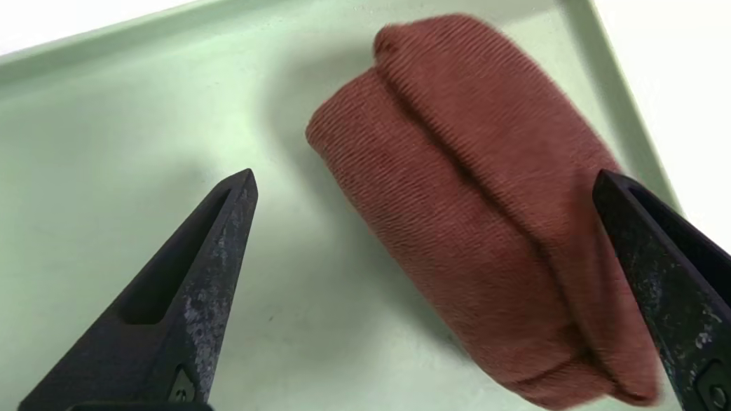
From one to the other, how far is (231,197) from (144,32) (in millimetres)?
101

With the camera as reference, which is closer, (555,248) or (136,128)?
(555,248)

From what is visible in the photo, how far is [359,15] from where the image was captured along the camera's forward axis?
7.15 inches

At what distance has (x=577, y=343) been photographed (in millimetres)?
136

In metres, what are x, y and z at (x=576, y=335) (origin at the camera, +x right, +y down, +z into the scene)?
(0.065, 0.040, 0.135)

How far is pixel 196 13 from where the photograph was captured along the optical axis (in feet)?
0.56

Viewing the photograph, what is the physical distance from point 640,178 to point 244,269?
0.17 meters

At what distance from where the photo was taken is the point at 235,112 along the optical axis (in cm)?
17.3

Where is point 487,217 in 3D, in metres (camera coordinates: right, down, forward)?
(0.036, 0.003, 0.131)

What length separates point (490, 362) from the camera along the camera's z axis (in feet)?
0.47

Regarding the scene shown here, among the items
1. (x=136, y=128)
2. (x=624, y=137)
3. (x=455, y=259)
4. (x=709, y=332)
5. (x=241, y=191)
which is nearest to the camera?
(x=709, y=332)

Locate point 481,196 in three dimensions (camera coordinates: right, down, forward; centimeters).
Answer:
(3.4, -0.3, 13.1)

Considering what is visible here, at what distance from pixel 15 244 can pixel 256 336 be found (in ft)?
0.29

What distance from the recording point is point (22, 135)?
0.539ft

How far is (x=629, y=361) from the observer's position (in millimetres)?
128

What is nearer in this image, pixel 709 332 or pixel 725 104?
pixel 709 332

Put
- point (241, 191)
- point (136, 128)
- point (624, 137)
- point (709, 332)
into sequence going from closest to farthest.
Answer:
point (709, 332) < point (241, 191) < point (136, 128) < point (624, 137)

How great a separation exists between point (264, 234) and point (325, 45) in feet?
0.26

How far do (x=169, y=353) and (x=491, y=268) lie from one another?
9.1cm

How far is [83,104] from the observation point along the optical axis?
0.549 feet

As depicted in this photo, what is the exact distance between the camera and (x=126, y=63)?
170 millimetres

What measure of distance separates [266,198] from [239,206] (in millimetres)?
62
